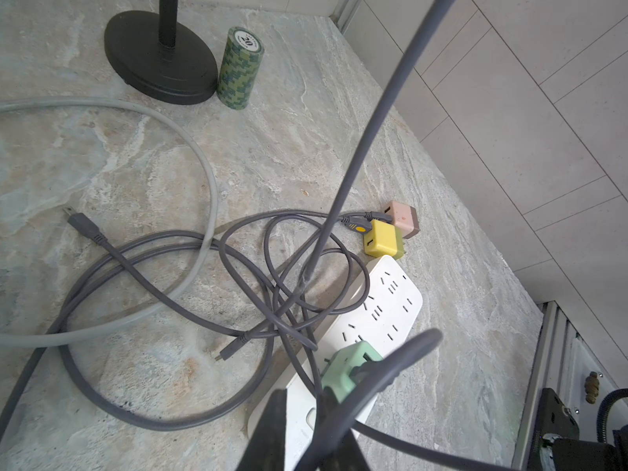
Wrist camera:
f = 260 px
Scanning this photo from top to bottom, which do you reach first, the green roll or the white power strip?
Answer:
The green roll.
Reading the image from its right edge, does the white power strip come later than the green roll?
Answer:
No.
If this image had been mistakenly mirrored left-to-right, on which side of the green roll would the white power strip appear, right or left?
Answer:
Left.
